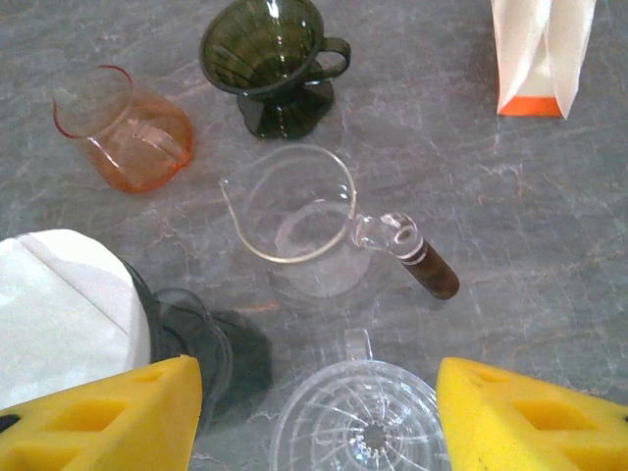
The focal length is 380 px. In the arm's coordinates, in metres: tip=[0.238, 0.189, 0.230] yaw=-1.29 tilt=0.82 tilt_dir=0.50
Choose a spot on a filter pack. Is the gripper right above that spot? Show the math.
Filter pack: at (540, 54)
Spot straight below the gripper: (373, 372)
Error right in the image: about 0.132 m
Error up in the image: about 0.221 m
Image right, in the arm's axes = (cos(yaw), sin(yaw)) = (cos(-1.29), sin(-1.29)) = (0.277, -0.961)
Image up, in the arm's axes = (-sin(yaw), cos(yaw)) = (0.961, 0.277)
Move = error right * image right + error up * image up = 0.132 * (0.277, -0.961) + 0.221 * (0.961, 0.277) = (0.249, -0.066) m
Goal = tip + move = (0.238, 0.189) + (0.249, -0.066) = (0.487, 0.123) m
Length of the move = sqrt(0.249^2 + (-0.066)^2) = 0.258 m
Lined up (within 0.02 m)? 0.258 >= 0.02, so no
